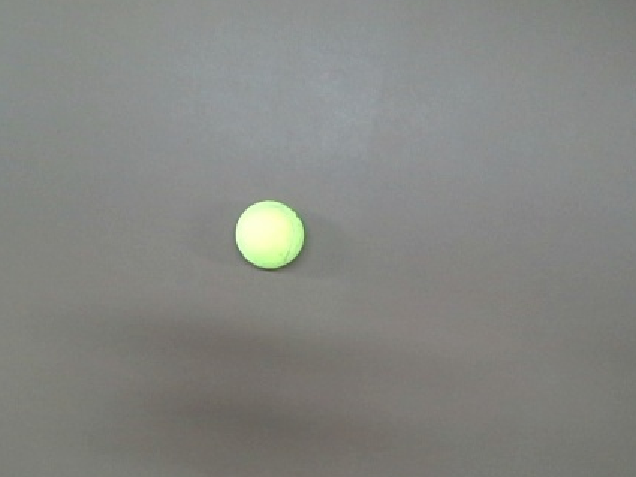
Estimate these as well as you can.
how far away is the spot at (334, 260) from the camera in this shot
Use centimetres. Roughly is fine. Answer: Approx. 60 cm
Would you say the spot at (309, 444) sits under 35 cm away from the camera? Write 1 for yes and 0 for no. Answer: 0
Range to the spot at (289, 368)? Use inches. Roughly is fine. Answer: Approx. 24 in
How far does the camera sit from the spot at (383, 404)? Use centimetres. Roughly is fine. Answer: Approx. 61 cm
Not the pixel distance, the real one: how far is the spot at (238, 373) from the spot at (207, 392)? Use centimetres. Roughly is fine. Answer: Approx. 4 cm
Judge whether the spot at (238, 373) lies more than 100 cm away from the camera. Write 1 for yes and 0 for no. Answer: 0
